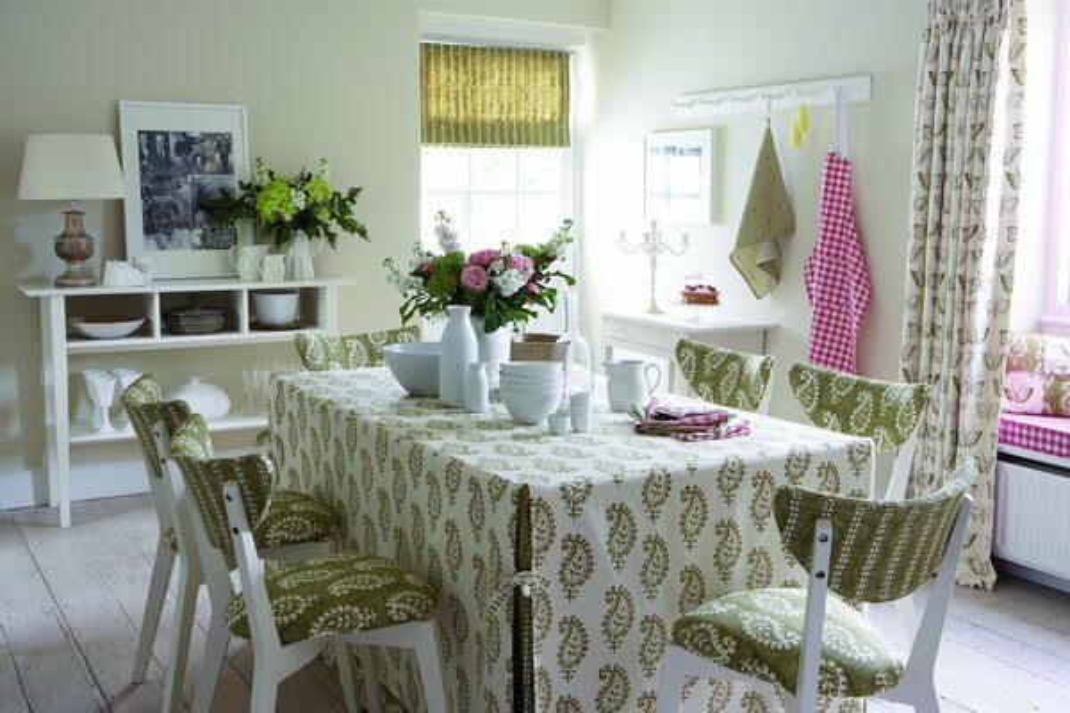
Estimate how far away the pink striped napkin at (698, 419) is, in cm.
293.9
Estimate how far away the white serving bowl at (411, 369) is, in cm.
338.7
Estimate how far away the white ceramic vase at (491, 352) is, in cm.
338.5
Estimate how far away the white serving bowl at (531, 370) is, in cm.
301.2
